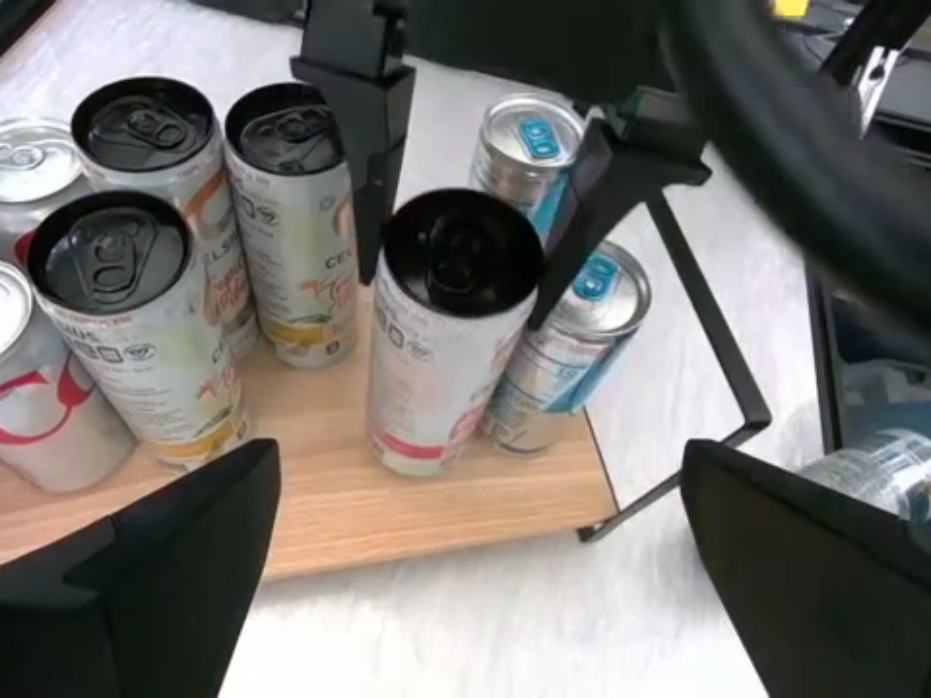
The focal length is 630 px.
Operator: Give me the fingertip distance to the upright black-top can. In cm, please. Reply in plain English.
Robot: That's about 10.2cm.
